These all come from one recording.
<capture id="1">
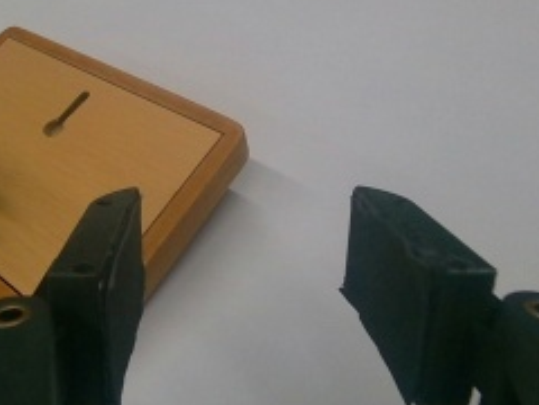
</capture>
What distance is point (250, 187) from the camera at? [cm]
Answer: 24.7 centimetres
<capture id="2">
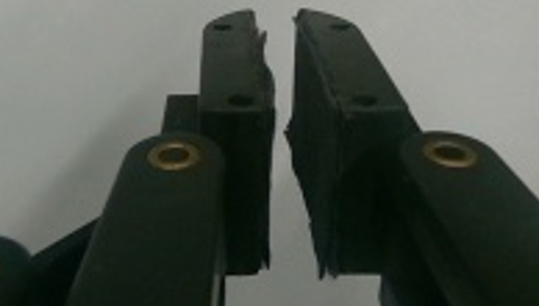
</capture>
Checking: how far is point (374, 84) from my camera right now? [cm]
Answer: 8.7 centimetres
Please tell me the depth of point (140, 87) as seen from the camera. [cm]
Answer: 13.6 centimetres
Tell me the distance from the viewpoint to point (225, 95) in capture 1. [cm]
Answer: 28.9 centimetres
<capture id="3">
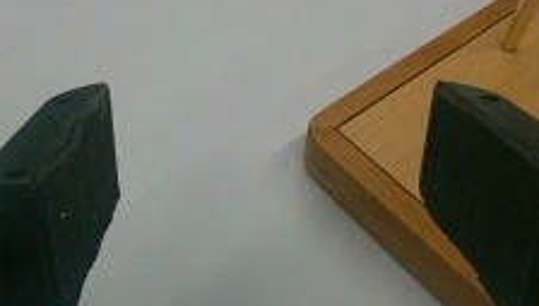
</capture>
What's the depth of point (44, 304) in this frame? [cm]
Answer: 7.7 centimetres
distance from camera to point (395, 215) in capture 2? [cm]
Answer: 7.8 centimetres
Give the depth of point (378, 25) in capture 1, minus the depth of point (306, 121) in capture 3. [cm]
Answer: 13.0 centimetres
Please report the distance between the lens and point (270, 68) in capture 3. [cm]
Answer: 22.5 centimetres
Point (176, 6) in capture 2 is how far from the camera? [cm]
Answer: 14.5 centimetres
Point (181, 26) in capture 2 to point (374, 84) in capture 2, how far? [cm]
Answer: 7.0 centimetres
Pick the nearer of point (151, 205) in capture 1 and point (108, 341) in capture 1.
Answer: Point (108, 341) in capture 1
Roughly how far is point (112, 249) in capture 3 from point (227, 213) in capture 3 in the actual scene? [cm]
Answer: 4.0 centimetres
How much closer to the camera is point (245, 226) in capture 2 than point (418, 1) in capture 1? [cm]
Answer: 26.9 centimetres
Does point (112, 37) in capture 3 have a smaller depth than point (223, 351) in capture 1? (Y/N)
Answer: N
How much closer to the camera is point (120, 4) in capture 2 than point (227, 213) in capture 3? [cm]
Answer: 3.6 centimetres
